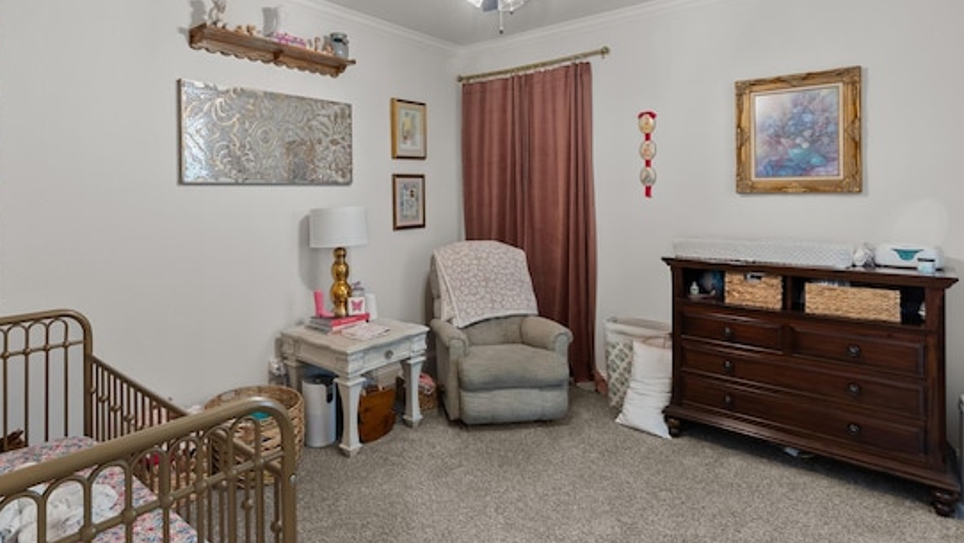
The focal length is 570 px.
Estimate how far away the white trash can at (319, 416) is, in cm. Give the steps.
Edge pixels: (318, 376), (322, 448)
Real span ~ 40.1 cm
Apparent span = sqrt((322 - 318)**2 + (448 - 376)**2) = 72 px
Distance = focal length * real span / apparent span = 570 * 40.1 / 72 = 317.5 cm
